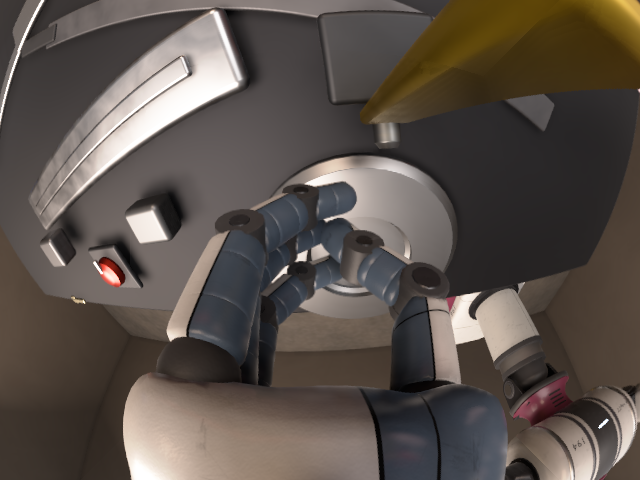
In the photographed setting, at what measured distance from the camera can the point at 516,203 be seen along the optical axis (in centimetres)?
22.6

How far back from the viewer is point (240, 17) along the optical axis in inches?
5.19

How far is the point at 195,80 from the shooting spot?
0.488ft

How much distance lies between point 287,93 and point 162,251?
262mm

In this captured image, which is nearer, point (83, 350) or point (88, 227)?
point (88, 227)

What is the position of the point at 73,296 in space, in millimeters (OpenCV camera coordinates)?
(-678, 155, 404)

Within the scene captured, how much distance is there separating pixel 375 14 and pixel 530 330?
0.74 m

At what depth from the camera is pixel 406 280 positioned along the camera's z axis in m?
0.09

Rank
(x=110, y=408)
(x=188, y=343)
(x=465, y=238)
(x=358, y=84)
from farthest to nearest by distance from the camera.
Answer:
(x=110, y=408) → (x=465, y=238) → (x=358, y=84) → (x=188, y=343)

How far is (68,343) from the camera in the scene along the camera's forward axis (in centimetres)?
125.6

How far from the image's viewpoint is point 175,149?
0.20m

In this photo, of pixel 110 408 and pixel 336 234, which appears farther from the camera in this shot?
pixel 110 408

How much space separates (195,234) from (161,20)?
24.4 cm

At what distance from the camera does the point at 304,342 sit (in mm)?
1837

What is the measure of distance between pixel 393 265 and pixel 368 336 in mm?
1857

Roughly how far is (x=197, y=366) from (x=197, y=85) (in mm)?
204

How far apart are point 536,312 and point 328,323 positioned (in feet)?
7.06

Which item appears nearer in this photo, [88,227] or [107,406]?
[88,227]

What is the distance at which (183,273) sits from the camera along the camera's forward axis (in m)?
0.31

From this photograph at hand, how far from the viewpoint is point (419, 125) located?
0.616 feet

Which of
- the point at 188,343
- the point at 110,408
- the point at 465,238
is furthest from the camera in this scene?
the point at 110,408

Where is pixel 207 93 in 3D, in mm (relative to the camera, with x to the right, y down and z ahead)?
(-91, -119, 157)

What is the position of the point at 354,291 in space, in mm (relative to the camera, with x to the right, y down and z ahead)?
(45, 67, 309)
